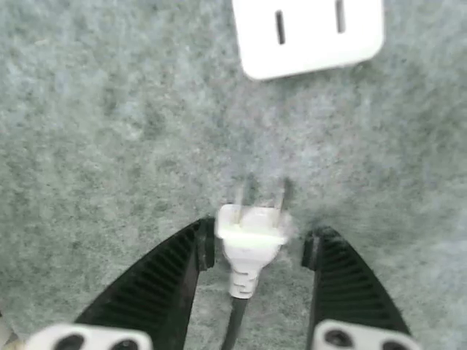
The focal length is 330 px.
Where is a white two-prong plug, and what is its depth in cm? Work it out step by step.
Location: (253, 232)
Edges: (222, 242), (286, 242)
Span in the image = 286 - 222 = 64 px
Physical span ≈ 2.4 cm
Depth = focal length * physical span / span in the image = 330 * 2.4 / 64 = 12.4 cm
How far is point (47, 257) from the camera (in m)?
0.140
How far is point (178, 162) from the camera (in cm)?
12.2
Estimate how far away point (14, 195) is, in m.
0.127
